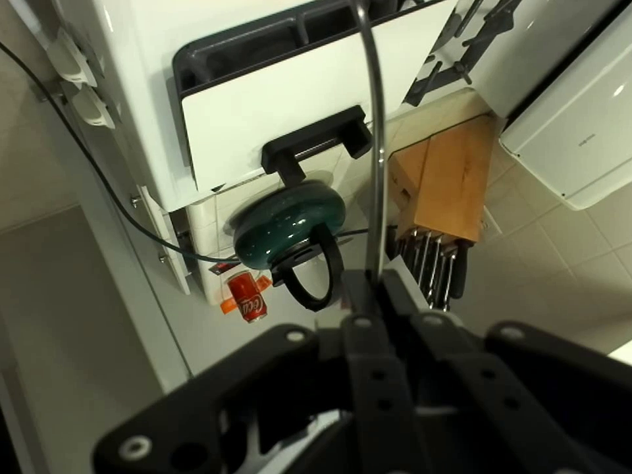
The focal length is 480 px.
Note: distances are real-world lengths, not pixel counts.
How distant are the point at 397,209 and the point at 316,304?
291mm

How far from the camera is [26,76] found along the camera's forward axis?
158.5 cm

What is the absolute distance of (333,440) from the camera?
3.49 inches

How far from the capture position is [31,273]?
2.386 m

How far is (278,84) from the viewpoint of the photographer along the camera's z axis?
1.582 ft

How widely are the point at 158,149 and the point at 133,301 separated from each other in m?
1.055

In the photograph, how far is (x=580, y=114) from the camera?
676 millimetres

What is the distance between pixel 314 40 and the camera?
1.594ft

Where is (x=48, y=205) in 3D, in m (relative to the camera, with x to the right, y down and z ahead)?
(-1.355, -0.162, 2.368)

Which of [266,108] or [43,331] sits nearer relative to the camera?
[266,108]

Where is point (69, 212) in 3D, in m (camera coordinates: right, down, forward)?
(-1.323, -0.129, 2.514)

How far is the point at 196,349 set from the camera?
1426mm

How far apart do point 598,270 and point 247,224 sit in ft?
2.125

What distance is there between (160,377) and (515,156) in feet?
3.647

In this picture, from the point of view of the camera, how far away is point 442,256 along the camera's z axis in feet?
2.945

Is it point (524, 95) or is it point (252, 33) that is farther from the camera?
point (524, 95)

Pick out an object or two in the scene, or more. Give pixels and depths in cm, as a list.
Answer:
- green kettle [284,224]: 82.2 cm
- knife block [448,178]: 92.8 cm
- red can [247,295]: 121.8 cm

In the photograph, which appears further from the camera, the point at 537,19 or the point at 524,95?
the point at 524,95
